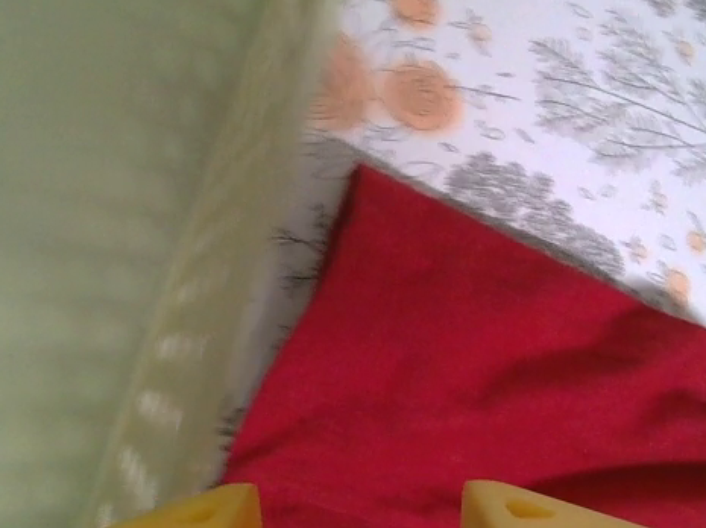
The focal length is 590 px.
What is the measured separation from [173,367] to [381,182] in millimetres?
94

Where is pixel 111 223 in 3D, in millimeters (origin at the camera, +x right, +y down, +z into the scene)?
(-74, -12, 181)

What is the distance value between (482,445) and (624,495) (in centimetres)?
6.2

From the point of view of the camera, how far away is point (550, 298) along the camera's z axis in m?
0.217

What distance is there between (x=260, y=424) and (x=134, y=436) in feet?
0.122

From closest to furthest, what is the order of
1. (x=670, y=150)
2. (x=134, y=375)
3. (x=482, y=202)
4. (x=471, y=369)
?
(x=134, y=375), (x=471, y=369), (x=482, y=202), (x=670, y=150)

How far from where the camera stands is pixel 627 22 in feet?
0.918

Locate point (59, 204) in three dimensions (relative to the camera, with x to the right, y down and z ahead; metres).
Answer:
(-0.088, -0.018, 0.176)

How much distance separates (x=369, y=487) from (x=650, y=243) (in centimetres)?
16.8

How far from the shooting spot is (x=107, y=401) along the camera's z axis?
17.1cm

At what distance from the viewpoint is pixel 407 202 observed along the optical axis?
0.210 m

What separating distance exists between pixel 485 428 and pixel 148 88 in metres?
0.157

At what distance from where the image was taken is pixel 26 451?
0.530ft

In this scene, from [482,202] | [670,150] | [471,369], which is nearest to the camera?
[471,369]

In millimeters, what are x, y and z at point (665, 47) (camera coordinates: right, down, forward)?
(150, -103, 286)

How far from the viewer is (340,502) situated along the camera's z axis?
0.177 m

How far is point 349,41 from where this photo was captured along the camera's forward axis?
22.4 centimetres

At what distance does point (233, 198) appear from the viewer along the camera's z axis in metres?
0.196

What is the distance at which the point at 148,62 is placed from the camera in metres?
0.194

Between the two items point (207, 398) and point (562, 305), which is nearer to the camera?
point (207, 398)

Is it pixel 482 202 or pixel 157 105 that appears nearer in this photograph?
pixel 157 105

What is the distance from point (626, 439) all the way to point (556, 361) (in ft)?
0.134

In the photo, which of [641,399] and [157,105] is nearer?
[157,105]
